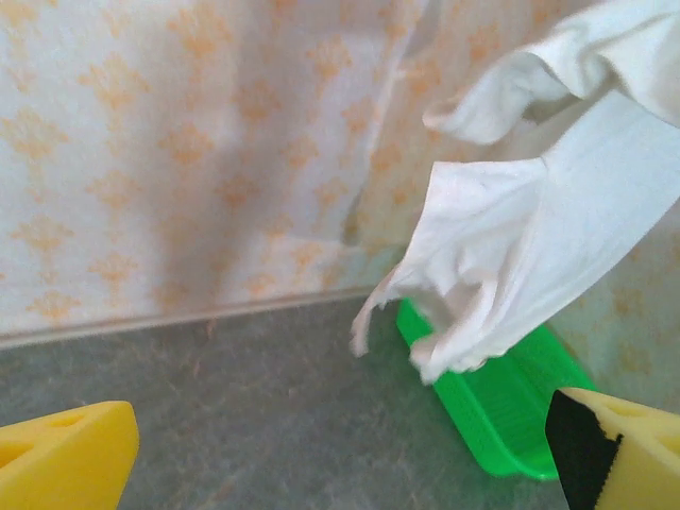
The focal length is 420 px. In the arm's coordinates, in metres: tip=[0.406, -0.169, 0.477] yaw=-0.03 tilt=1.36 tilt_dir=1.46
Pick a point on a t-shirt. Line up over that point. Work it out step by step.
T-shirt: pixel (531, 244)
Where the gripper would land: below the picture
Error right in the picture: about 0.191 m
Error up in the picture: about 0.225 m
Picture right, in the arm's axes = (cos(yaw), sin(yaw)) = (cos(-0.03), sin(-0.03)) = (1.000, -0.030)
Picture up, in the arm's axes = (-sin(yaw), cos(yaw)) = (0.030, 1.000)
Move = error right * picture right + error up * picture up = 0.191 * (1.000, -0.030) + 0.225 * (0.030, 1.000) = (0.198, 0.219) m
Goal = tip + move = (0.406, -0.169) + (0.198, 0.219) = (0.604, 0.050) m
Length of the move = sqrt(0.198^2 + 0.219^2) = 0.295 m
Lined up before the move (within 0.02 m)? 0.295 >= 0.02, so no
